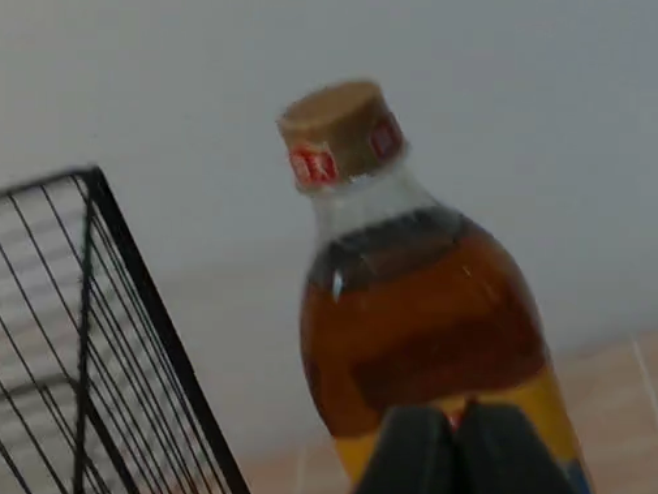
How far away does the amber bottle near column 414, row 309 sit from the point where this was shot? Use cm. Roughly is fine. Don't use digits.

Thirty-five centimetres.

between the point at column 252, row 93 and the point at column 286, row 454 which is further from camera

The point at column 286, row 454.

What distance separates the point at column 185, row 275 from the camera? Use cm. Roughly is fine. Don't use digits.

Sixty-four centimetres.

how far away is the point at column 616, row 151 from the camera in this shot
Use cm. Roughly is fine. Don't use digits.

Sixty centimetres.

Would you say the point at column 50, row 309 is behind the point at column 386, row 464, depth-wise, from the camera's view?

Yes.

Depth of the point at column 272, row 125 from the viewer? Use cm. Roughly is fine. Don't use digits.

Sixty centimetres.

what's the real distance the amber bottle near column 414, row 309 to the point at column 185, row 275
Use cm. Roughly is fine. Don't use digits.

Thirty centimetres.

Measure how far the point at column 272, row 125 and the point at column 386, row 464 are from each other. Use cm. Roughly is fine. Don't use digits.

Fifty centimetres.

